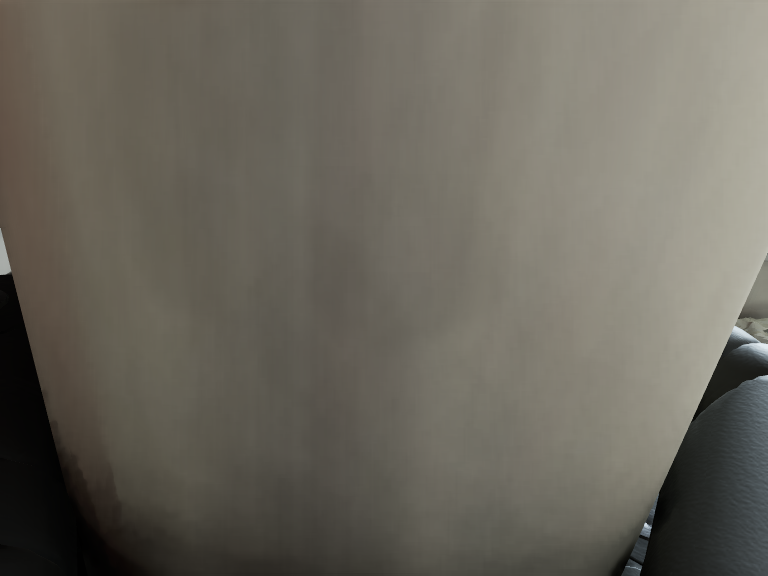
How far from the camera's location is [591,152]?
0.026 m

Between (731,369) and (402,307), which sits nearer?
(402,307)

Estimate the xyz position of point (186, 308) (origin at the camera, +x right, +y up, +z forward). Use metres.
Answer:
(-0.011, -0.001, 0.032)

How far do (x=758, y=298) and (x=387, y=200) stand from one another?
5.961ft

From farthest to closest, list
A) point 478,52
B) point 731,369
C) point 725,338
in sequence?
1. point 731,369
2. point 725,338
3. point 478,52

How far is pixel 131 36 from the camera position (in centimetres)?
2.6

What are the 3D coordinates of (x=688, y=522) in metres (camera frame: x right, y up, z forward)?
(0.029, -0.023, 0.055)

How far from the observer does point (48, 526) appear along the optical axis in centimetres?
5.1

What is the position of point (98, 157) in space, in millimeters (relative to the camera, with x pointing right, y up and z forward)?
(-15, 7, 30)

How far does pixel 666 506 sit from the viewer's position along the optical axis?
0.061m

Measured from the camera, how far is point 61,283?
0.037m

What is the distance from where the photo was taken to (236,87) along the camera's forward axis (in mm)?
25

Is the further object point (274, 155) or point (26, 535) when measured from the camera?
point (26, 535)

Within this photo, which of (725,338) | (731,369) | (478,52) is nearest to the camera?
(478,52)

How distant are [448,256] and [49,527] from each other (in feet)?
0.152

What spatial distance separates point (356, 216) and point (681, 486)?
54 millimetres

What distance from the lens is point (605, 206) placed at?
2.8 centimetres

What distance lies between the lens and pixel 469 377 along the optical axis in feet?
0.105

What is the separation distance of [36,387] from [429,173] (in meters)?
0.059

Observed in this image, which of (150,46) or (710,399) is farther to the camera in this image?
(710,399)

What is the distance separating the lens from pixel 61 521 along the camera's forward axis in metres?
0.053
